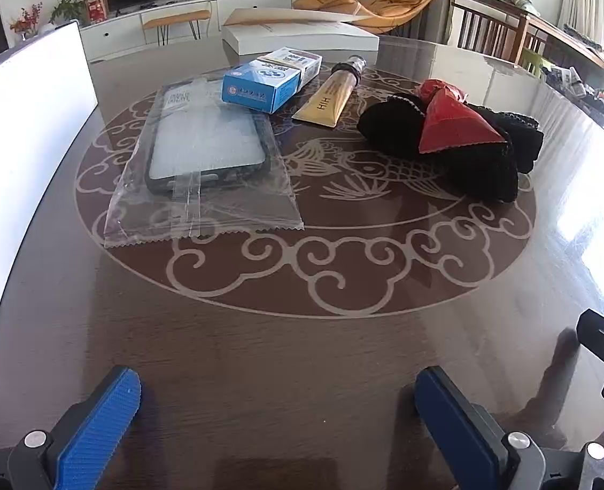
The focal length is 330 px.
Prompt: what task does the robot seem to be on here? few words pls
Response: Probably picking up or sorting tabletop items; nothing grasped yet.

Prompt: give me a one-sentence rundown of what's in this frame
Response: A two-fingered gripper with blue pads faces a glossy dark table holding a phone case in a clear bag, a small blue and white box, a gold tube and a black fabric bundle with something red on it, with a living area behind.

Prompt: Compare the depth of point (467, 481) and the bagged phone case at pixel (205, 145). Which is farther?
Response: the bagged phone case at pixel (205, 145)

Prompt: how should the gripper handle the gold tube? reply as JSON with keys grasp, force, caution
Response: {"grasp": "close the fingers across the middle of the tube body", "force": "light", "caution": "squeezing hard could crush it or push out the contents, and the small box lies close by"}

